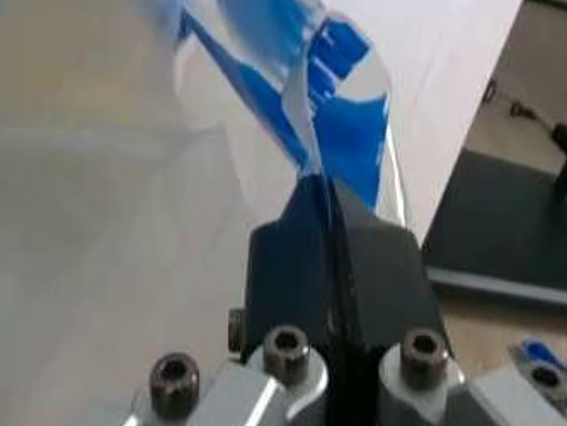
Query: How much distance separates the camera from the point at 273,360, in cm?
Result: approx. 9.0 cm
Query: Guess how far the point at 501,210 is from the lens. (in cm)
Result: approx. 127.9 cm
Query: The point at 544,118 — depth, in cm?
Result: approx. 211.2 cm
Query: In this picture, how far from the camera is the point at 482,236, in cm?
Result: approx. 116.1 cm
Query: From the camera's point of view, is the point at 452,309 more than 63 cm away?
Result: yes
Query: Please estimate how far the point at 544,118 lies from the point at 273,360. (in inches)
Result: approx. 89.5 in
